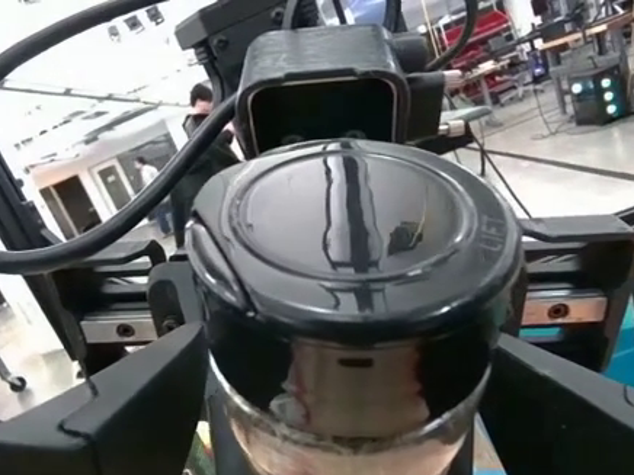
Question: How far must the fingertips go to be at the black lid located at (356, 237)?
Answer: About 5.5 cm.

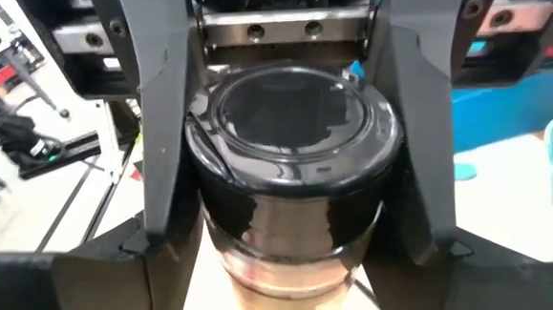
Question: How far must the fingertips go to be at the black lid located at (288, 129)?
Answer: About 5.1 cm.

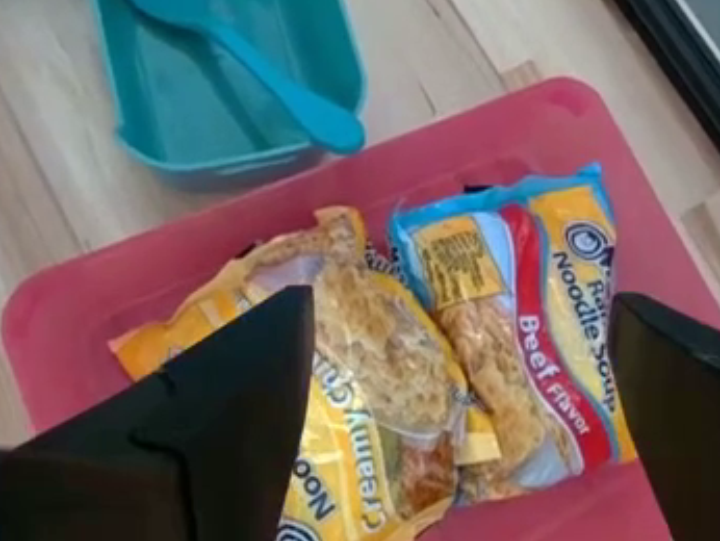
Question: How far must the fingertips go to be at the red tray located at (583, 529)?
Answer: About 25.1 cm.

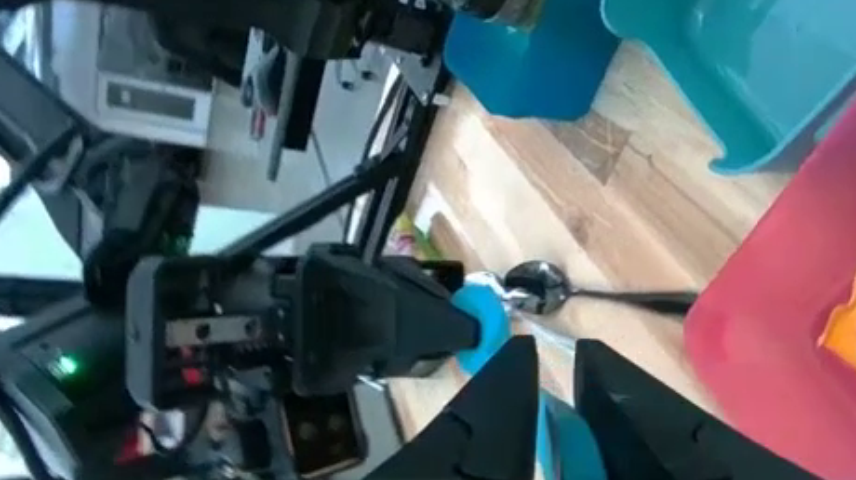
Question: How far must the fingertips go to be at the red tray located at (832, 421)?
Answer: About 18.7 cm.

